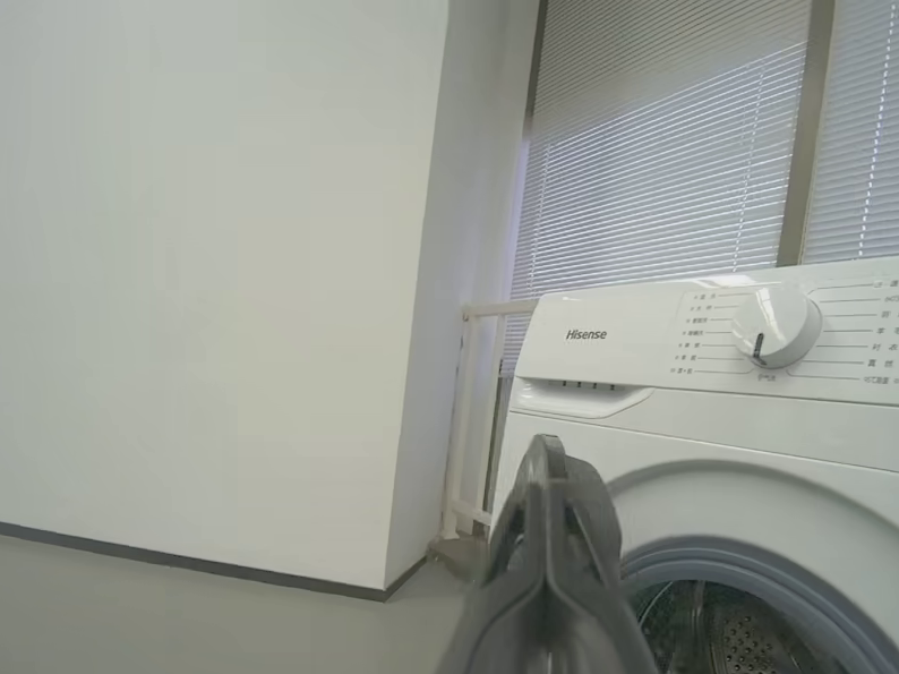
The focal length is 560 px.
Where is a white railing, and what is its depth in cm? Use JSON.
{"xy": [479, 372], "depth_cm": 181.9}
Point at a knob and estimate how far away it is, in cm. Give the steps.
Location: (777, 318)
Edge pixels: (750, 357), (802, 294)
Apparent size = √((802 − 750)² + (357 − 294)²) = 82 px
Actual size ≈ 4.6 cm
Depth = focal length × actual size / apparent size = 560 × 4.6 / 82 = 31.4 cm
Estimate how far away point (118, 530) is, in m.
1.639
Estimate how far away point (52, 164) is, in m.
1.516
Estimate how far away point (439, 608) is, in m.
1.596
